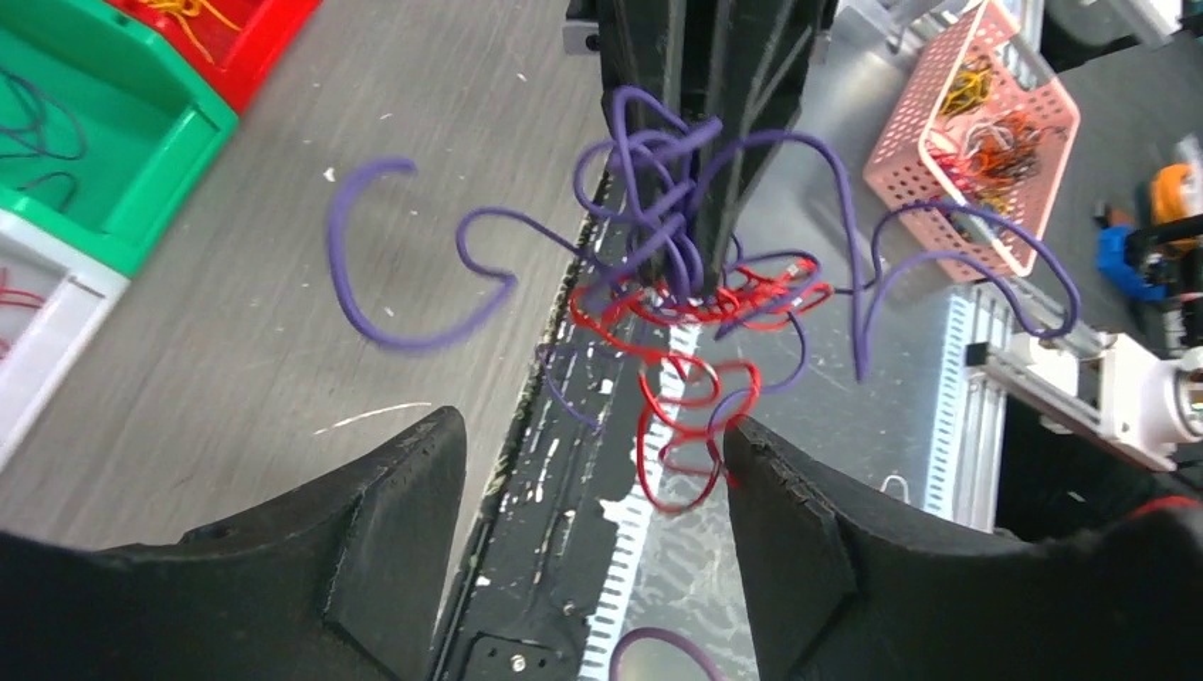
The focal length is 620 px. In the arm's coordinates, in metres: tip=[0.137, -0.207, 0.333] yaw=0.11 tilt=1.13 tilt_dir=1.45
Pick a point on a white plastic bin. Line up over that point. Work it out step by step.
White plastic bin: pixel (77, 287)
Spot straight below the gripper: (395, 451)
Gap right in the picture ≈ -0.179 m
Gap up in the picture ≈ 0.082 m
Picture right, in the arm's axes = (cos(yaw), sin(yaw)) = (cos(0.11), sin(0.11)) = (0.994, 0.110)
Picture up, in the arm's axes = (-sin(yaw), cos(yaw)) = (-0.110, 0.994)
Move = gap right × picture right + gap up × picture up = -0.179 × (0.994, 0.110) + 0.082 × (-0.110, 0.994) = (-0.187, 0.062) m
Goal = tip + move = (0.137, -0.207) + (-0.187, 0.062) = (-0.050, -0.145) m
Length of the move = √((-0.187)² + 0.062²) = 0.197 m
Lined up before the move (within 0.02 m)? 0.197 ≥ 0.02, so no
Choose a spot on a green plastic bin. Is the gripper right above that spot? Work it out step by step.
Green plastic bin: pixel (107, 70)
Spot straight below the gripper: (395, 451)
Gap right in the picture ≈ -0.188 m
Gap up in the picture ≈ 0.220 m
Picture right, in the arm's axes = (cos(yaw), sin(yaw)) = (cos(0.11), sin(0.11)) = (0.994, 0.110)
Picture up, in the arm's axes = (-sin(yaw), cos(yaw)) = (-0.110, 0.994)
Move = gap right × picture right + gap up × picture up = -0.188 × (0.994, 0.110) + 0.220 × (-0.110, 0.994) = (-0.211, 0.198) m
Goal = tip + move = (0.137, -0.207) + (-0.211, 0.198) = (-0.074, -0.009) m
Length of the move = √((-0.211)² + 0.198²) = 0.289 m
Lined up (within 0.02 m)? 0.289 ≥ 0.02, so no
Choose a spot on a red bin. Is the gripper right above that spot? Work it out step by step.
Red bin: pixel (231, 36)
Spot straight below the gripper: (395, 451)
Gap right in the picture ≈ -0.129 m
Gap up in the picture ≈ 0.271 m
Picture right, in the arm's axes = (cos(yaw), sin(yaw)) = (cos(0.11), sin(0.11)) = (0.994, 0.110)
Picture up, in the arm's axes = (-sin(yaw), cos(yaw)) = (-0.110, 0.994)
Move = gap right × picture right + gap up × picture up = -0.129 × (0.994, 0.110) + 0.271 × (-0.110, 0.994) = (-0.158, 0.255) m
Goal = tip + move = (0.137, -0.207) + (-0.158, 0.255) = (-0.021, 0.048) m
Length of the move = √((-0.158)² + 0.255²) = 0.300 m
Lined up (within 0.02 m)? 0.300 ≥ 0.02, so no
